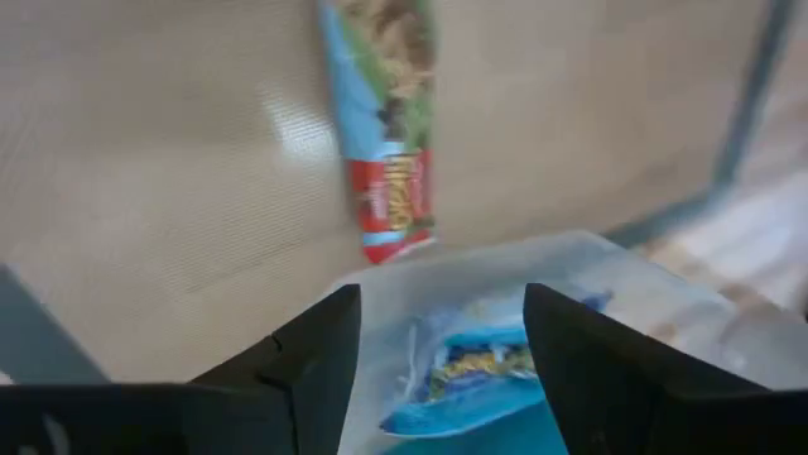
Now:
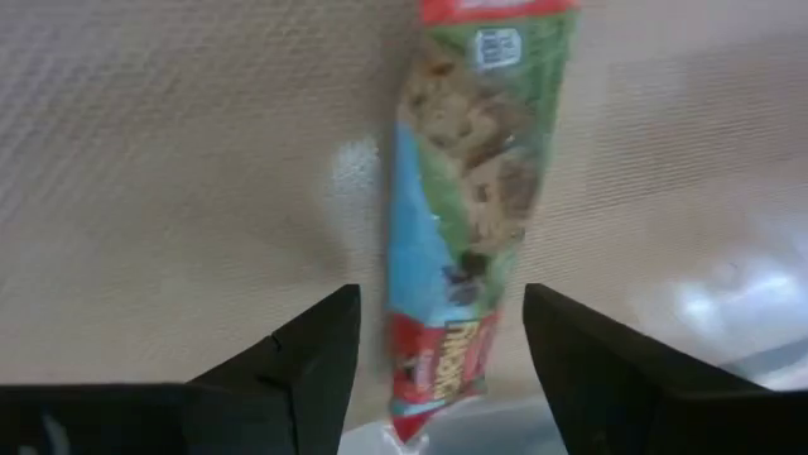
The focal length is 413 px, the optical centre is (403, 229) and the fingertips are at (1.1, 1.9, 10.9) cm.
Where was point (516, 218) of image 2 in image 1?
[422, 69]
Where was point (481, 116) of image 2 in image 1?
out of view
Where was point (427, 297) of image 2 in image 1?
[368, 140]
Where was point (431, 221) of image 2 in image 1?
[359, 75]
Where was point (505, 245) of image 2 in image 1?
[418, 91]
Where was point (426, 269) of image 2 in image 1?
[363, 116]
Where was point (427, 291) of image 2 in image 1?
[368, 135]
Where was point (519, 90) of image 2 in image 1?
out of view
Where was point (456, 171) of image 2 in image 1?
[369, 36]
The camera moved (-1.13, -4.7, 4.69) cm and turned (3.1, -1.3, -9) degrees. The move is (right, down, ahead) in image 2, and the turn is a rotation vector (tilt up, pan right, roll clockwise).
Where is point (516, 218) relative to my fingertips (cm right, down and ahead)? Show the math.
Same point in image 1: (422, 69)
Lens distortion: small
Corrected for the turn = (422, 69) rotated by (-3.1, 1.3, 9) degrees = (454, 99)
Parallax in y = 99 - 218 = -119 px
Pixels from centre = 99 - 229 = -130 px
Depth = (focal length × move down - pixels from centre × move ahead) / parallax = (413 × (-4.7) - (-130) × 4.69) / (-119) = (-1941.1 - (-609.7)) / (-119) = -1331.4 / (-119) = 11.2 cm
Right of the camera = (x - centre x) × depth / focal length = (516 - 403) × 11.2 / 413 = 3.1 cm
Down from the camera = (y - centre y) × depth / focal length = (218 - 229) × 11.2 / 413 = -0.3 cm
From the fingertips = (right, down, depth) - fingertips = (3.1, -0.3, 11.2) - (1.1, 1.9, 10.9) = (2.0, -2.2, 0.3) cm
Between the fingers? no
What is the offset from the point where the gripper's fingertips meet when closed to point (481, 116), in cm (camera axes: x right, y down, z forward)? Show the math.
Same point in image 1: out of view, so can't triangulate
Estimated depth ≈ 9.3 cm
Right of the camera = (x - centre x) × depth / focal length = (481 - 403) × 9.3 / 413 = 1.8 cm
Down from the camera = (y - centre y) × depth / focal length = (116 - 229) × 9.3 / 413 = -2.5 cm
From the fingertips = (right, down, depth) - fingertips = (1.8, -2.5, 9.3) - (1.1, 1.9, 10.9) = (0.7, -4.4, -1.6) cm
Between the fingers? no
